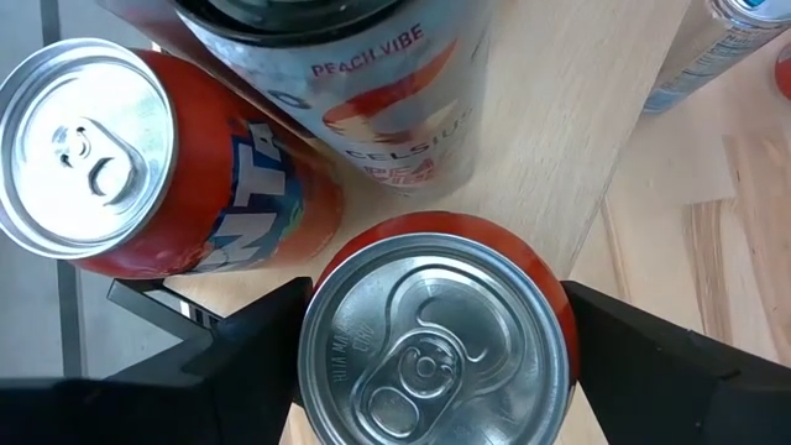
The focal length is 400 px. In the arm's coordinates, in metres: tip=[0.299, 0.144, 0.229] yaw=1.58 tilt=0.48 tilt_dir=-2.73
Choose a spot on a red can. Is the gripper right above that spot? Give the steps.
Red can: pixel (435, 333)
Going straight down, the gripper lands at: (436, 296)
Offset right in the picture ≈ 0.003 m
Offset up in the picture ≈ -0.005 m
Picture right, in the arm's axes = (cos(yaw), sin(yaw)) = (cos(1.58), sin(1.58)) = (-0.009, 1.000)
Picture up, in the arm's axes = (-sin(yaw), cos(yaw)) = (-1.000, -0.009)
Move = offset right × picture right + offset up × picture up = 0.003 × (-0.009, 1.000) + (-0.005) × (-1.000, -0.009) = (0.005, 0.003) m
New position = tip + move = (0.299, 0.144) + (0.005, 0.003) = (0.304, 0.147) m
Distance to move = √(0.005² + 0.003²) = 0.006 m
Lined up (within 0.02 m)? 0.006 < 0.02, so yes
